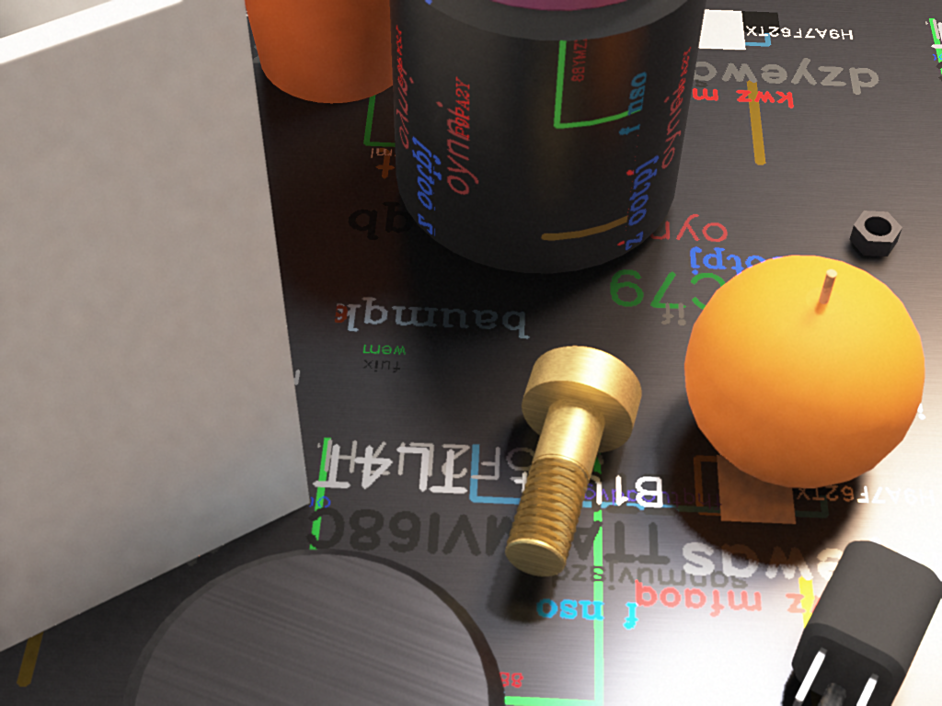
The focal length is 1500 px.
From the viewpoint of this photo, the bolt located at (571, 429) is 389 mm away.
Looking at the nut located at (878, 226) and the point at (740, 314), what sits nearer the lens is the point at (740, 314).
The range from the camera to the point at (941, 625) is 381 mm.
From the look of it, the point at (262, 23) is 483 mm from the camera.
Seen from the camera, of the point at (758, 416) and the point at (903, 129) the further one is the point at (903, 129).
The direct distance between the point at (941, 625) and the bolt located at (571, 429) works out to 106 mm.
The point at (937, 483) has a depth from the camera of 408 mm.
Straight-line distance, the point at (937, 483) to the nut located at (878, 226): 94 mm.
